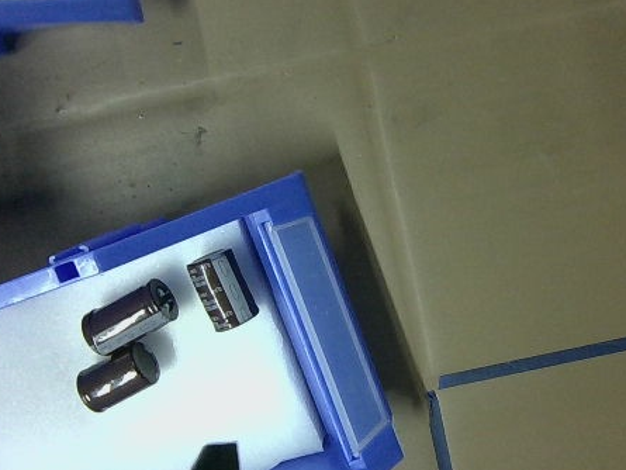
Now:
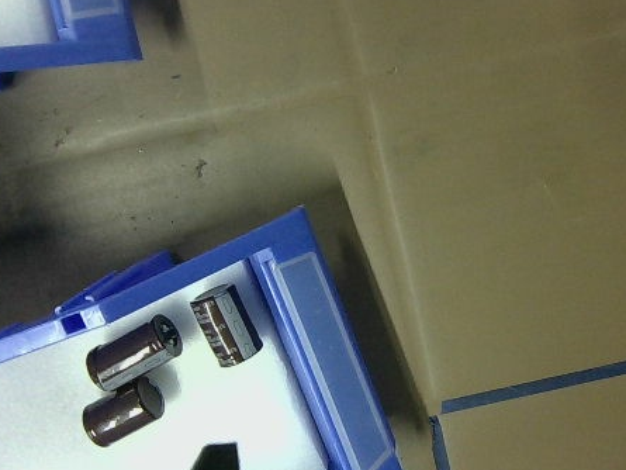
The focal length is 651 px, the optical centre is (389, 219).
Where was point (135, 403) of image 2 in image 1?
[130, 367]
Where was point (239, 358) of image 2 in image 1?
[235, 321]
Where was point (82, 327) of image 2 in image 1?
[75, 275]
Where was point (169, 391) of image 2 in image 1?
[164, 358]
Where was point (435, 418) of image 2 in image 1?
[432, 393]
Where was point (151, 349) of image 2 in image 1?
[146, 312]
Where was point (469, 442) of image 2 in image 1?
[467, 419]
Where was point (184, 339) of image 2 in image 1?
[180, 304]
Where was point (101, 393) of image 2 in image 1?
[96, 356]
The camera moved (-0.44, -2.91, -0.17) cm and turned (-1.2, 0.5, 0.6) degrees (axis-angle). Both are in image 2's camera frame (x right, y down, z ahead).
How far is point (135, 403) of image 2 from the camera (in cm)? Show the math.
Match in image 1: (130, 367)
Lens distortion: small
Corrected for the turn = (130, 367) rotated by (1.2, -0.5, -0.6) degrees = (126, 356)
Disparity in y = 356 - 403 = -47 px
Pixels from centre = 356 - 219 = 137 px
Depth = (focal length * move down - pixels from centre * move ahead) / disparity = (651 * (-2.91) - 137 * (-0.17)) / (-47) = (-1894.41 - (-23.29)) / (-47) = -1871.12 / (-47) = 39.8 cm
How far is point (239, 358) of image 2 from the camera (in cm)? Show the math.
Match in image 1: (235, 321)
Lens distortion: small
Corrected for the turn = (235, 321) rotated by (1.2, -0.5, -0.6) degrees = (230, 309)
Disparity in y = 309 - 358 = -49 px
Pixels from centre = 309 - 219 = 90 px
Depth = (focal length * move down - pixels from centre * move ahead) / disparity = (651 * (-2.91) - 90 * (-0.17)) / (-49) = (-1894.41 - (-15.3)) / (-49) = -1879.11 / (-49) = 38.3 cm
